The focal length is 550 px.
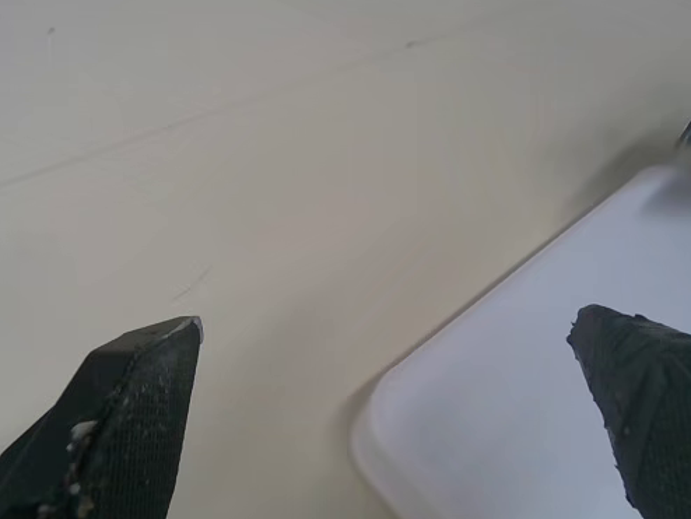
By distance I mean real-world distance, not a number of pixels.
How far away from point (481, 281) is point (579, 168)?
0.336ft

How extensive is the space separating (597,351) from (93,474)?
7.9cm

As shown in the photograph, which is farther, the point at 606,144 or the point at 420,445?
the point at 606,144

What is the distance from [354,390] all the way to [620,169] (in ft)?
0.641

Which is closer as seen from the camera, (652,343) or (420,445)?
(652,343)

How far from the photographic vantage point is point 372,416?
0.175 m

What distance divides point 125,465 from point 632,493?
7.3 cm

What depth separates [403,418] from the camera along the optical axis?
0.580 ft

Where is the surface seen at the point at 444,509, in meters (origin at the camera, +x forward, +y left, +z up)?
(0.163, -0.030, -0.076)

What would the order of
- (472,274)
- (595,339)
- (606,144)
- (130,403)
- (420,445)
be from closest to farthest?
(130,403) → (595,339) → (420,445) → (472,274) → (606,144)

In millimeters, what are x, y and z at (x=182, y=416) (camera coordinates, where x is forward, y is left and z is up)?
(89, 27, -26)

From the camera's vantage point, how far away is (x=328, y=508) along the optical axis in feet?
0.519

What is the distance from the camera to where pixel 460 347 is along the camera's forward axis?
19.4 centimetres

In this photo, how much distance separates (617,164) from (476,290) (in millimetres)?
130

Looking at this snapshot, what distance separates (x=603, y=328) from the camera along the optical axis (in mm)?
92

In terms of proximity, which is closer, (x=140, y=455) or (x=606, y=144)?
(x=140, y=455)

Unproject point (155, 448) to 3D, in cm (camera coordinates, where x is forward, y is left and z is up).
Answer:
(7.6, 2.7, -2.7)

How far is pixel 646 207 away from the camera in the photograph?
269 mm

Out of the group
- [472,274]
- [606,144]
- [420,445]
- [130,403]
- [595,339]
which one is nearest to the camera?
[130,403]

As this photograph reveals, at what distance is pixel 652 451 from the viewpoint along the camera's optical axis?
2.99 inches

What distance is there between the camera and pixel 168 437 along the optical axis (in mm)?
82

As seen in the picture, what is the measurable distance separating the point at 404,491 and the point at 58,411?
12.4cm

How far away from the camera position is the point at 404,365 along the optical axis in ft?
0.614
